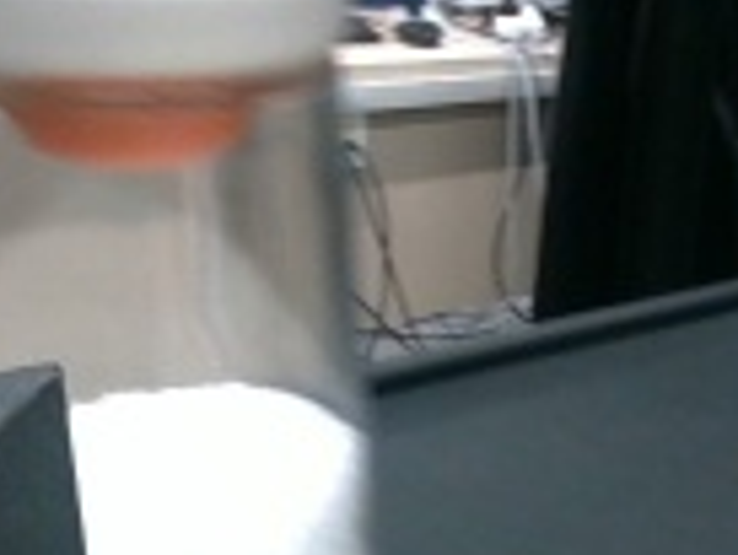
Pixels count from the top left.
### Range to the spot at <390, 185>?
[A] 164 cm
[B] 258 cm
[A] 164 cm

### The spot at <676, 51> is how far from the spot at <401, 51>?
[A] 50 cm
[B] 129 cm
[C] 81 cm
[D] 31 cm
[C] 81 cm

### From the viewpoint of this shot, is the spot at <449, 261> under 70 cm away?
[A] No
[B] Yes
[A] No

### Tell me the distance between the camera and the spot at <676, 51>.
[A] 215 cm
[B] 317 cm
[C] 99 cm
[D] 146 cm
[C] 99 cm

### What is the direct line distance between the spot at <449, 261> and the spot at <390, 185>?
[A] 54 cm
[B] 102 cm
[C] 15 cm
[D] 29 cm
[C] 15 cm

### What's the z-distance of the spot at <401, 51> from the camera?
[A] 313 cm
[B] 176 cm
[B] 176 cm

